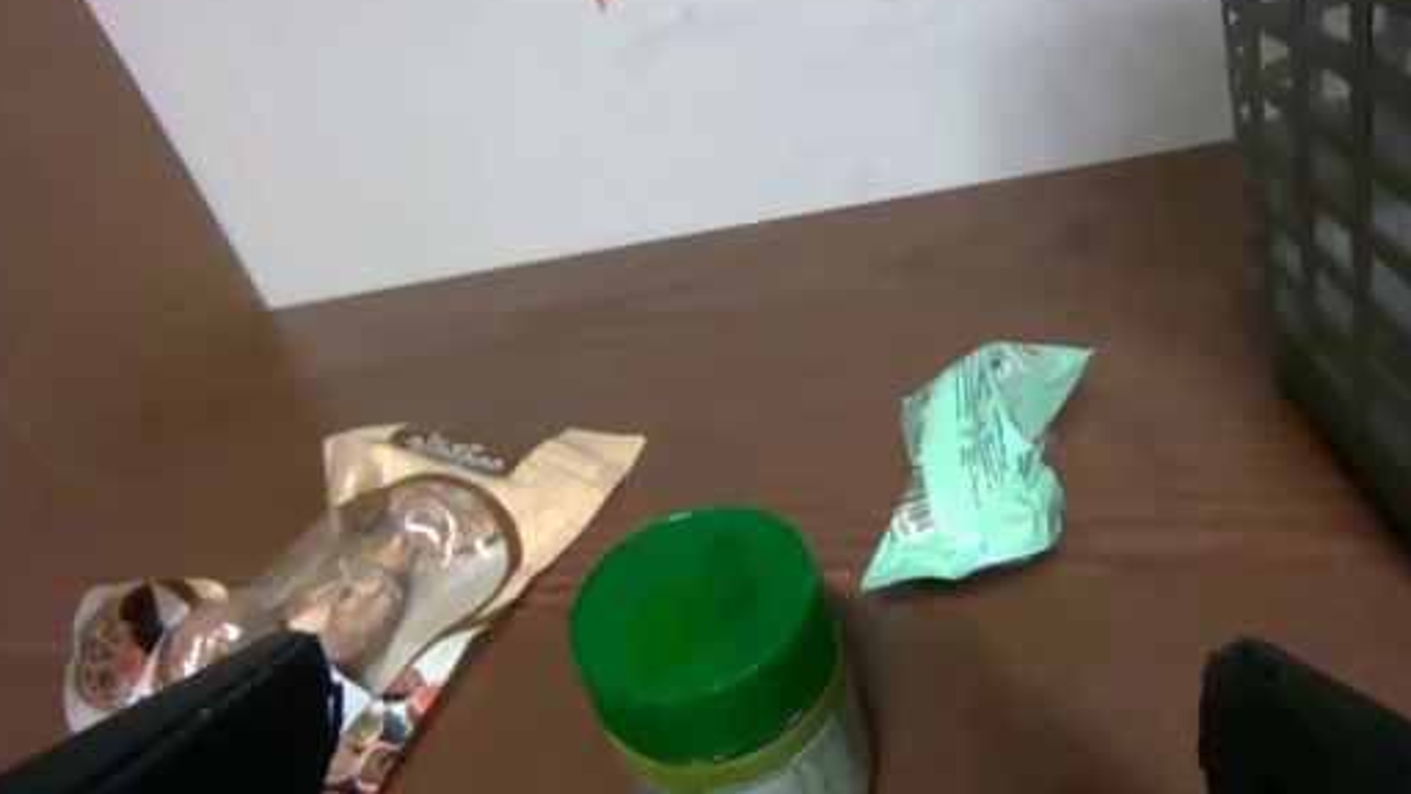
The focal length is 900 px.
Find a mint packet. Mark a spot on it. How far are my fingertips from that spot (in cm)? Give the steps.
Where the fingertips would meet: pixel (754, 685), depth ≈ 9.5 cm
Mint packet: pixel (982, 505), depth ≈ 29.3 cm
Forward = object depth - fingertip depth = 29.3 - 9.5 = 19.8 cm
Right of the fingertips ≈ 7.3 cm
Down from the fingertips ≈ 1.1 cm
Distance = √(forward² + right² + down²) = √(19.8² + 7.3² + 1.1²) = 21.1 cm
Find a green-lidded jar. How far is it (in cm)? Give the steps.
Location: (698, 627)
Edges: (612, 735), (840, 652)
Size in the image = √((840 - 612)² + (735 - 652)²) = 243 px
Physical size ≈ 6.0 cm
Depth = focal length · physical size / size in the image = 900 · 6.0 / 243 = 22.2 cm
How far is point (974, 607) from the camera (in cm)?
30.9
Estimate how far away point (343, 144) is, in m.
0.645
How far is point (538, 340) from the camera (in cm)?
56.7
